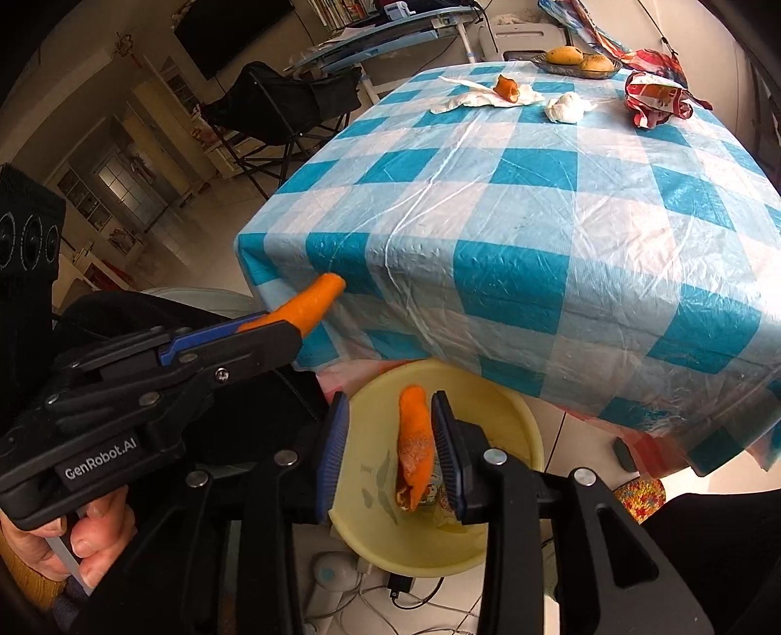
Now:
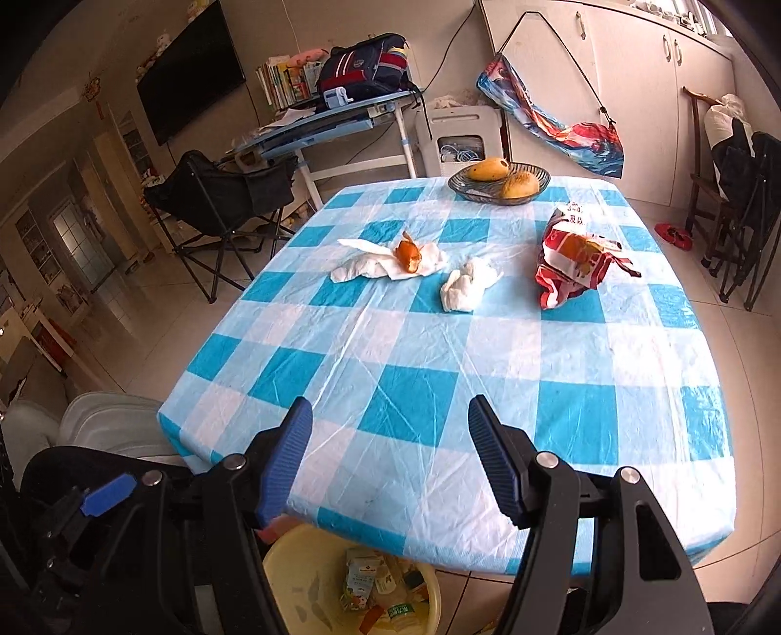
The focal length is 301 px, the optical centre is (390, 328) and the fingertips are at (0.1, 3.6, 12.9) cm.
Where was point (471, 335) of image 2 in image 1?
[580, 135]
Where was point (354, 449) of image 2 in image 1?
[489, 194]
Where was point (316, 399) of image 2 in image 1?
[437, 171]
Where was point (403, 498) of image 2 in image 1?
[556, 223]
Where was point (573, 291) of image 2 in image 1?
[660, 120]
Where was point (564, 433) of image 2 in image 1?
[684, 198]
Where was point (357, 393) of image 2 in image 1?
[481, 164]
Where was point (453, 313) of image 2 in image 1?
[558, 123]
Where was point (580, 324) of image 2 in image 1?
[671, 143]
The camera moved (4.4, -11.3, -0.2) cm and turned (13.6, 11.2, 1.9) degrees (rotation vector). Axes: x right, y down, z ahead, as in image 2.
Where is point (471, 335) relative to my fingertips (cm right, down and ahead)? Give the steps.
Same point in image 1: (580, 135)
Lens distortion: too large to triangulate
Depth ≈ 21.7 cm
Right of the camera ≈ 6.0 cm
Down from the camera ≈ 0.5 cm
From the fingertips = (right, down, depth) − fingertips = (6.0, 0.5, 21.7) − (0.1, 3.6, 12.9) = (5.9, -3.1, 8.8) cm
Would the fingertips close on that exact spot? no
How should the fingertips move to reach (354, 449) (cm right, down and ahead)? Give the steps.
Same point in image 1: (489, 194)
Lens distortion: too large to triangulate
Depth ≈ 17.5 cm
Right of the camera ≈ -2.2 cm
Down from the camera ≈ 7.5 cm
From the fingertips = (right, down, depth) − fingertips = (-2.2, 7.5, 17.5) − (0.1, 3.6, 12.9) = (-2.3, 3.9, 4.6) cm
Would the fingertips close on that exact spot? no
